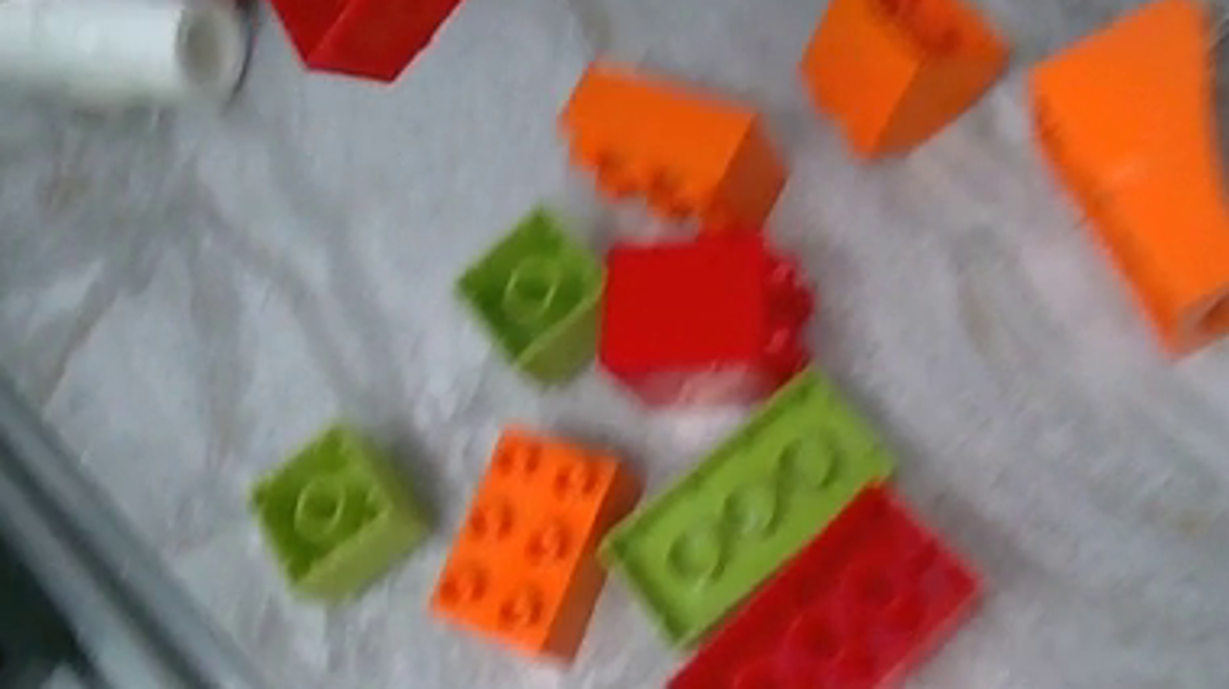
Which way would a fan aimed from the orange oblong brick @ <522, 577> at the small orange plastic brick @ <1127, 101> push the air, left or right as seen by the camera? -> Right
Name the side of the small orange plastic brick @ <1127, 101> where the orange oblong brick @ <522, 577> isn't, left or right. -> Right
